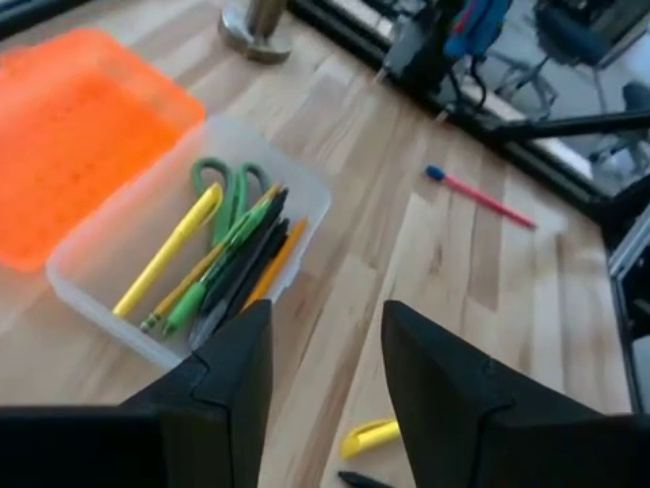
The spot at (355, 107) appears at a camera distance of 0.58 metres.
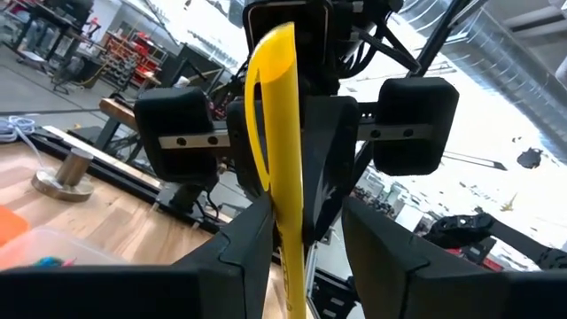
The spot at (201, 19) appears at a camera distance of 4.69 metres.
